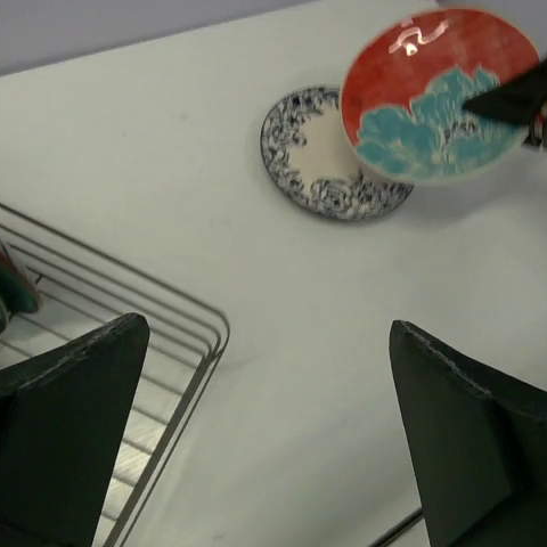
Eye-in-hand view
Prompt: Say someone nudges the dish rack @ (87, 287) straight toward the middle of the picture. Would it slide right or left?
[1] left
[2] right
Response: [2]

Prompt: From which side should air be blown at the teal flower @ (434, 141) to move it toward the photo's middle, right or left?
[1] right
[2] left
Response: [1]

